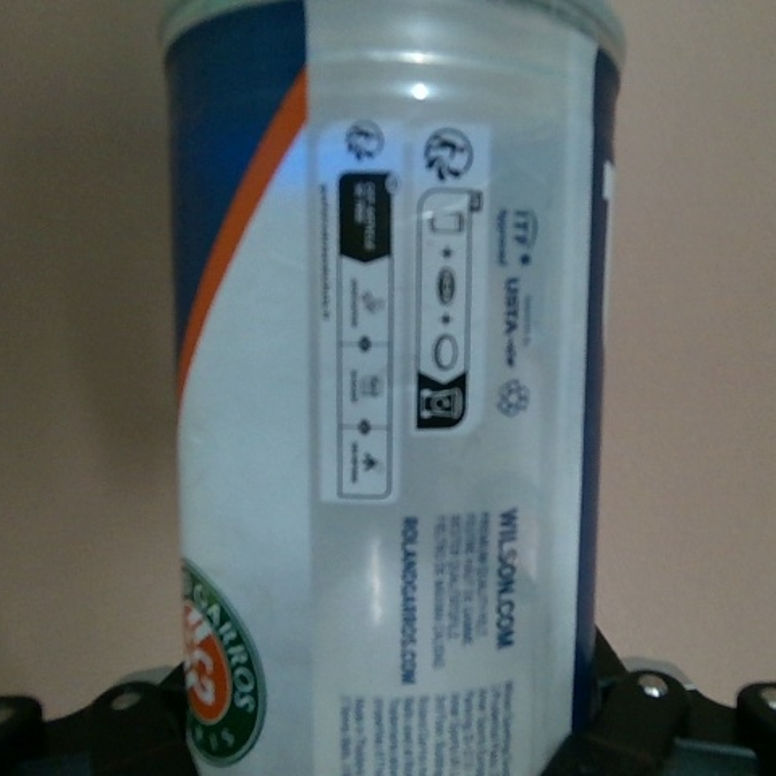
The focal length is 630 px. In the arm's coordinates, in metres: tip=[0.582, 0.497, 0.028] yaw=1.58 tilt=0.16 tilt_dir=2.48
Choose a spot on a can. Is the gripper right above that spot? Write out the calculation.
Can: at (403, 406)
Spot straight below the gripper: (407, 582)
Error right in the image ≈ -0.004 m
Error up in the image ≈ 0.057 m
Image right, in the arm's axes = (cos(yaw), sin(yaw)) = (cos(1.58), sin(1.58)) = (-0.009, 1.000)
Image up, in the arm's axes = (-sin(yaw), cos(yaw)) = (-1.000, -0.009)
Move = error right * image right + error up * image up = -0.004 * (-0.009, 1.000) + 0.057 * (-1.000, -0.009) = (-0.057, -0.005) m
Goal = tip + move = (0.582, 0.497) + (-0.057, -0.005) = (0.525, 0.492) m
Length of the move = sqrt((-0.057)^2 + (-0.005)^2) = 0.057 m
Lined up (within 0.02 m)? 0.057 >= 0.02, so no
